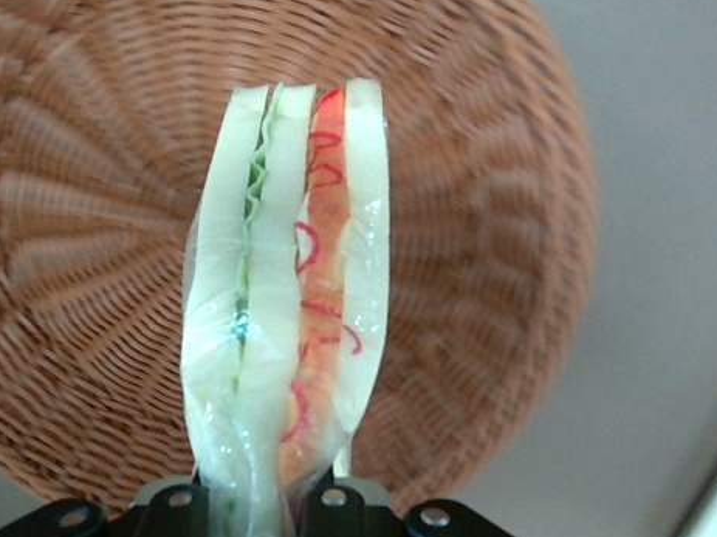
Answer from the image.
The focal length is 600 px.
How far is point (349, 195) from me, looking through this camera?
Answer: 15.5 cm
How far is point (322, 440) from me, looking through this camera?
Answer: 13.2 cm
How far is point (483, 239) from me, looking through this camera?
Answer: 26.3 cm
How far is point (64, 87) from me, looking through this camera?
Answer: 25.6 cm
How far is point (171, 228) from me, looking through this camera?
Answer: 27.4 cm
How far is point (465, 502) from me, looking through this camera?
Answer: 32.9 cm
